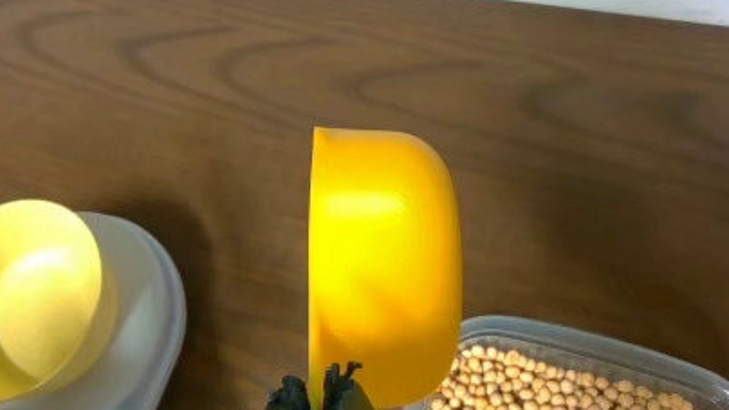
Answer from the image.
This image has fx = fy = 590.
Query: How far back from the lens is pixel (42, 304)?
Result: Depth: 34.5 centimeters.
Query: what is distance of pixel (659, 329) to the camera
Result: Approximately 36.8 centimeters.
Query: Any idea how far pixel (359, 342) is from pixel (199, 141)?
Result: I get 36.3 centimeters.
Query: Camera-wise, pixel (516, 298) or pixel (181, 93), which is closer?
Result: Pixel (516, 298) is closer to the camera.
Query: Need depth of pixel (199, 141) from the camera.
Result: The camera is 44.3 centimeters from pixel (199, 141).
